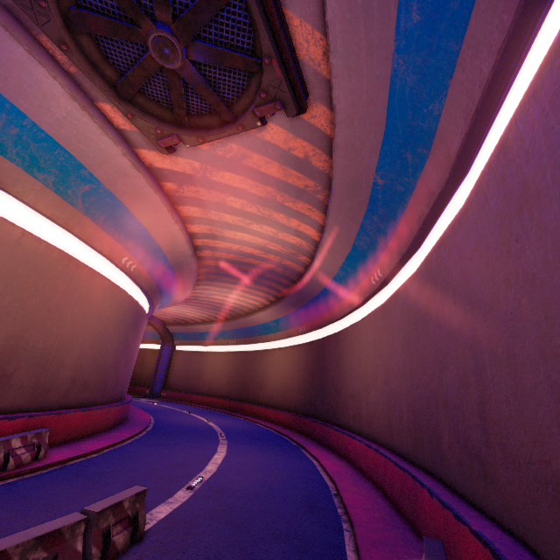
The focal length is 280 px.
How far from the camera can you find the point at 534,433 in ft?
13.3

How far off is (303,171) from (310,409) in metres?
19.1

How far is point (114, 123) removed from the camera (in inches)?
402

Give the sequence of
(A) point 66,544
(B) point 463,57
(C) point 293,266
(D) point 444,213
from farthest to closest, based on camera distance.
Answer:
(C) point 293,266
(D) point 444,213
(B) point 463,57
(A) point 66,544

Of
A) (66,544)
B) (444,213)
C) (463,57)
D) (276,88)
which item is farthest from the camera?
(444,213)

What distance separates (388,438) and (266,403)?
21456mm

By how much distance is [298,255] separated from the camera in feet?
62.7

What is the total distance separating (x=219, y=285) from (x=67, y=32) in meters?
21.1

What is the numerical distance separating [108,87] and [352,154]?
7816 millimetres

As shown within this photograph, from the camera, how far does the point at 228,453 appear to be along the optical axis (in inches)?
555

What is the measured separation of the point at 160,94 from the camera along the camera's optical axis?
898 cm

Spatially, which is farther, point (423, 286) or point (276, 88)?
point (423, 286)

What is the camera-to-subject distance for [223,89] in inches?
338

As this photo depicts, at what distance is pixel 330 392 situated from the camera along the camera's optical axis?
66.8 ft

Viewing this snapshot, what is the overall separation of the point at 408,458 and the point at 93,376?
14.9 m

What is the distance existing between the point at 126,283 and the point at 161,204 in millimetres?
6498

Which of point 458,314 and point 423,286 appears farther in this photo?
point 423,286

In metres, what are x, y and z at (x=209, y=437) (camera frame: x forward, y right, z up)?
(17.58, -4.42, -9.92)

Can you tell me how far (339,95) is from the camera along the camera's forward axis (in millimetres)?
7789

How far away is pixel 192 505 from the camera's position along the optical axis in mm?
7797

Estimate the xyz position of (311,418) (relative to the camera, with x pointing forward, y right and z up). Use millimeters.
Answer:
(22062, 2448, -10928)

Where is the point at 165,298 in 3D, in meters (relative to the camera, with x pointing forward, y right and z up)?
(25.62, -10.45, -1.72)
